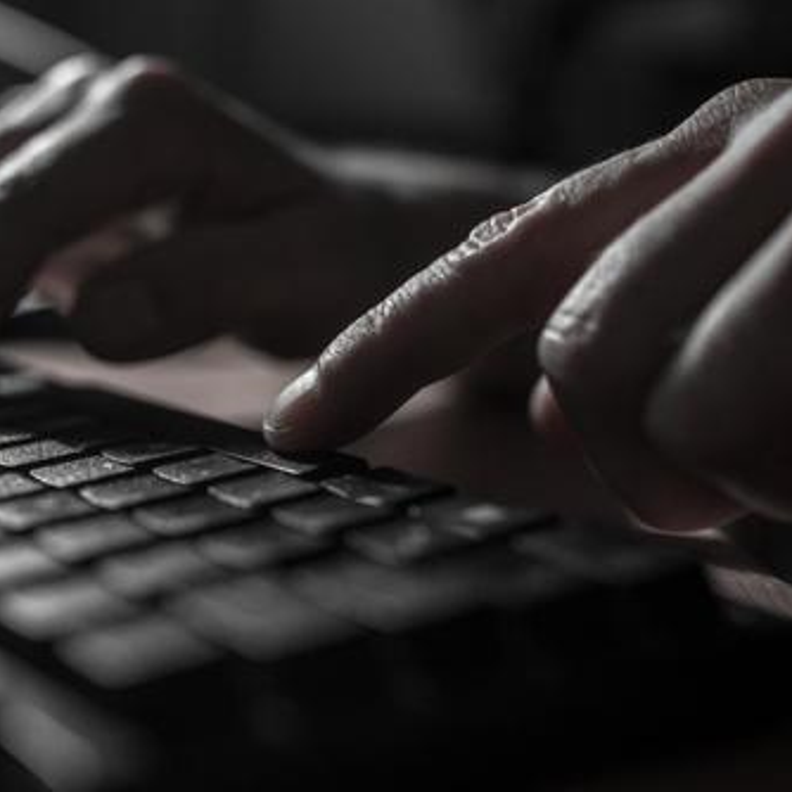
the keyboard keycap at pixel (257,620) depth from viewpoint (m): 0.182
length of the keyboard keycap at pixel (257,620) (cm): 1.6
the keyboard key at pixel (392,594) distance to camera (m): 0.189
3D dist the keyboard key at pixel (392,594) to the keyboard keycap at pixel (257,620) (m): 0.015
